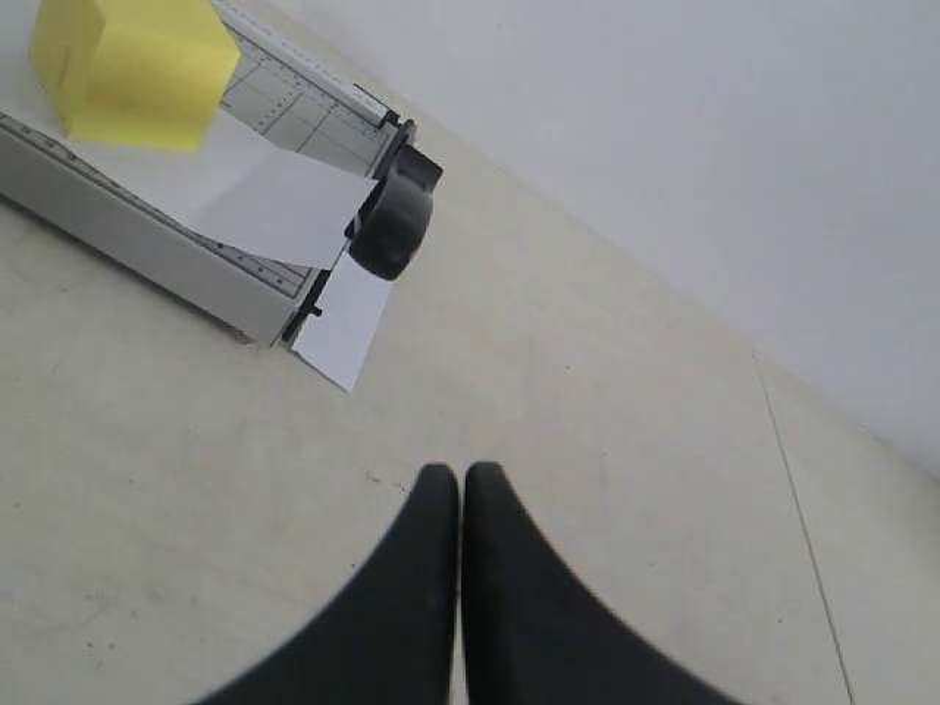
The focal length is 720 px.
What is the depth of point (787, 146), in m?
0.60
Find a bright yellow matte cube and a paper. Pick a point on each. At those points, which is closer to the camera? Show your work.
Bright yellow matte cube: pixel (135, 72), depth ≈ 31.1 cm
Paper: pixel (334, 341), depth ≈ 38.6 cm
Comparison: 31.1 < 38.6
Closer to the camera: bright yellow matte cube
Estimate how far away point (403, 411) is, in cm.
38.0
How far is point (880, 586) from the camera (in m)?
0.54
